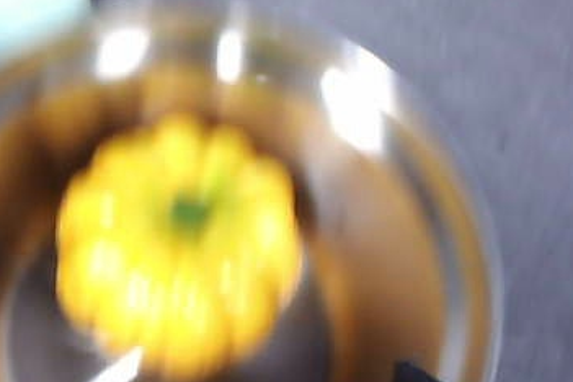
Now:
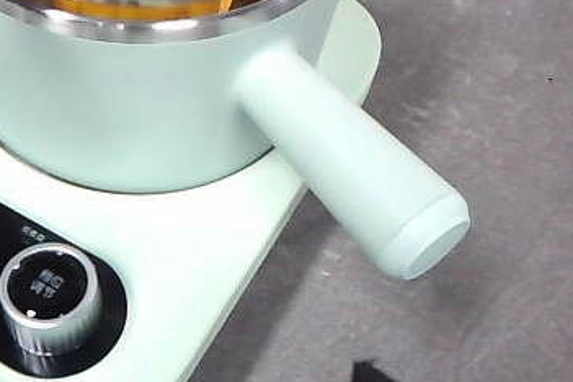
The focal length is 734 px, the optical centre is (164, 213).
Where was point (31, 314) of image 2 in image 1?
out of view
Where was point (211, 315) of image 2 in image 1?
out of view
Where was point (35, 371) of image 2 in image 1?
out of view
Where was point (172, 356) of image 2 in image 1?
out of view
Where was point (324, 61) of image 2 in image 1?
hidden
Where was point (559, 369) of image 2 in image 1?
out of view
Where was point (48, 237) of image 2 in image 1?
out of view
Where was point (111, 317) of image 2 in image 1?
out of view
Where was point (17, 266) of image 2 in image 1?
out of view
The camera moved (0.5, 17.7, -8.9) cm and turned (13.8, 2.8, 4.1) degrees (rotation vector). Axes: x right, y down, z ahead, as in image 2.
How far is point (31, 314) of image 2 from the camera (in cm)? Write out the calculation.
Match in image 1: out of view, so can't triangulate
Estimated depth: about 23.9 cm
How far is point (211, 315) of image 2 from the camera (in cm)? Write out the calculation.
Match in image 1: out of view, so can't triangulate
Estimated depth: about 26.2 cm
